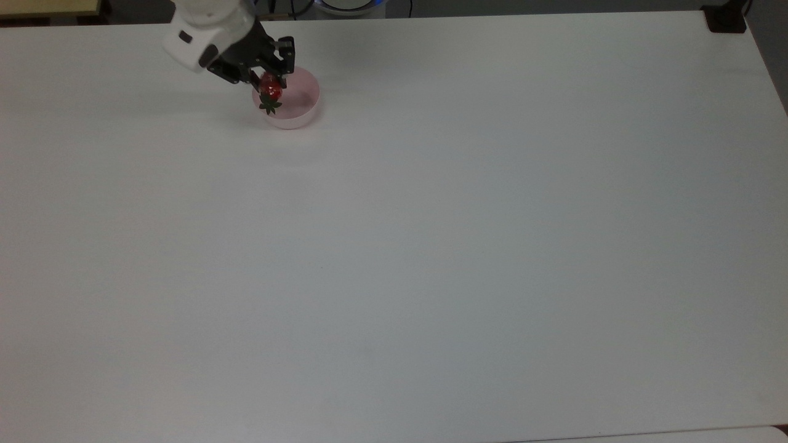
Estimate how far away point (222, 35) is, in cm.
69.7
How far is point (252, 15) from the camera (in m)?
0.719
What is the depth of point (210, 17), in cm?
67.1
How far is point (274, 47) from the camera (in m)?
0.807
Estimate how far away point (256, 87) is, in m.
0.892
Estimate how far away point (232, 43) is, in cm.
73.7
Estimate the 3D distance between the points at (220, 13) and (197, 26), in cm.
3.8
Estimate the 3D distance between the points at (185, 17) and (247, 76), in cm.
18.0
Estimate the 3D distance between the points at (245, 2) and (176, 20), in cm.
9.2
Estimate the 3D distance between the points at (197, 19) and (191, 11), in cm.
1.1
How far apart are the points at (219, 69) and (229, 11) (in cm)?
16.5
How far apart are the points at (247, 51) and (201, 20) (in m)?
0.094
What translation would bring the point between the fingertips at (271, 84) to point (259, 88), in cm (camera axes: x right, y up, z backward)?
-1.7, -0.9, 0.8
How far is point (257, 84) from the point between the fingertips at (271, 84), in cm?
2.7
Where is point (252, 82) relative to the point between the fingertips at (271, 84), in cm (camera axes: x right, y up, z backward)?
-2.3, -0.5, 3.4
